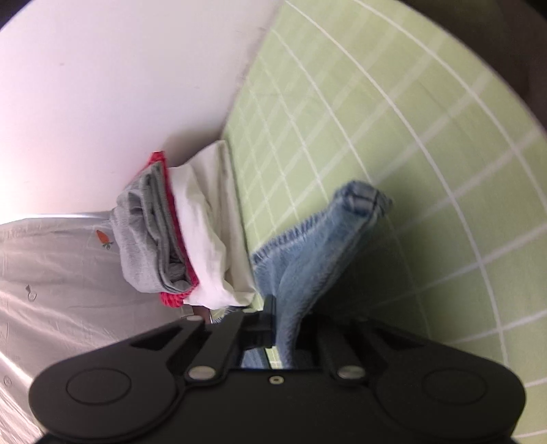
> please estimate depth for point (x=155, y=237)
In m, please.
Estimated at 0.354m.
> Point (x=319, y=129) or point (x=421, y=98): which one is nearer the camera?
It's point (x=421, y=98).
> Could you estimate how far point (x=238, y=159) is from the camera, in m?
Its depth is about 0.375m.
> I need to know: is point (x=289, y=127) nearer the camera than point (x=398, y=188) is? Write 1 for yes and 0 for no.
0
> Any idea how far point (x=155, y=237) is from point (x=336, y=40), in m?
I get 0.345m.
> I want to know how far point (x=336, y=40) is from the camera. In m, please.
Depth: 0.168m.
